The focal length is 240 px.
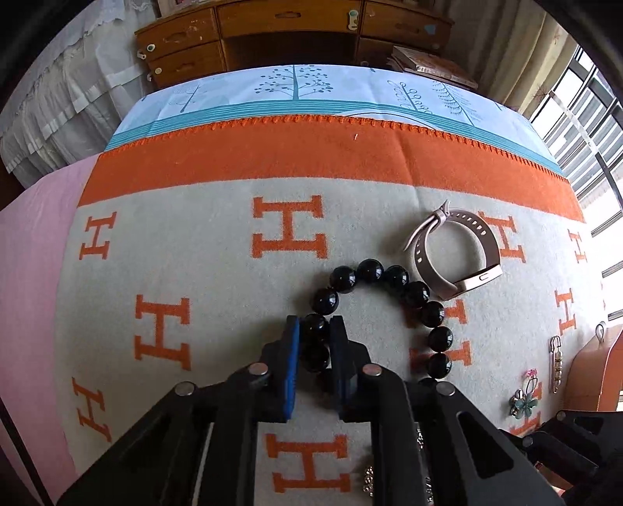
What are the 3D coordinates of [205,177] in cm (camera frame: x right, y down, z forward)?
(-8.0, -6.6, 16.1)

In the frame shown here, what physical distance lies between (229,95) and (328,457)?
1.065 feet

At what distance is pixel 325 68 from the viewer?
226mm

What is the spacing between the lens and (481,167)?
173mm

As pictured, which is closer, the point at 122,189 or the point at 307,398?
the point at 307,398

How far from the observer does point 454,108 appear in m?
0.207

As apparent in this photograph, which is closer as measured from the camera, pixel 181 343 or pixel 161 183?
pixel 181 343

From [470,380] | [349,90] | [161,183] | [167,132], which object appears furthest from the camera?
[349,90]

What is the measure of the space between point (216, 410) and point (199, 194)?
0.144m

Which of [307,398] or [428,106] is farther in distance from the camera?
[428,106]

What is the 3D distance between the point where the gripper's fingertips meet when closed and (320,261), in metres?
0.038

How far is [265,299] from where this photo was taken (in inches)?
5.22

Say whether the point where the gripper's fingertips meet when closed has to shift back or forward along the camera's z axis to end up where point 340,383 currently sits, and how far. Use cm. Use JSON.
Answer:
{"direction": "back", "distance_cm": 5.5}

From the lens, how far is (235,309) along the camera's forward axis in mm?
131

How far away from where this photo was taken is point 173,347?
0.122 metres

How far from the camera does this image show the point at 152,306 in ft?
0.425

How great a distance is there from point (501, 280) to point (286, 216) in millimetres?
164

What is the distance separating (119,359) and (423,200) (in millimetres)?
245

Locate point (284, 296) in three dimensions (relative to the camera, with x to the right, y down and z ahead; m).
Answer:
(-0.014, 0.018, 0.134)

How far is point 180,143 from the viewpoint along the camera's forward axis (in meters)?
0.177

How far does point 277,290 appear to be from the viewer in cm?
13.4

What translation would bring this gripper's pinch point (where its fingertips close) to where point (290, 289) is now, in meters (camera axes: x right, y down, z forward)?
(-0.011, -0.020, 0.004)

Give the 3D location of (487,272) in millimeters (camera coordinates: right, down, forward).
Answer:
(106, 5, 115)

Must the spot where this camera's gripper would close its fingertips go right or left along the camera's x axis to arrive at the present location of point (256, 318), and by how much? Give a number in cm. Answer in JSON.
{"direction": "left", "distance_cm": 3.0}

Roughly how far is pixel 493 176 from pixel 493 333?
0.150 m

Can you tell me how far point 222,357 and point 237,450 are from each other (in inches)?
3.24

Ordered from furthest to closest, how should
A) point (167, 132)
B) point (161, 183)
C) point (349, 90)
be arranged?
1. point (349, 90)
2. point (167, 132)
3. point (161, 183)
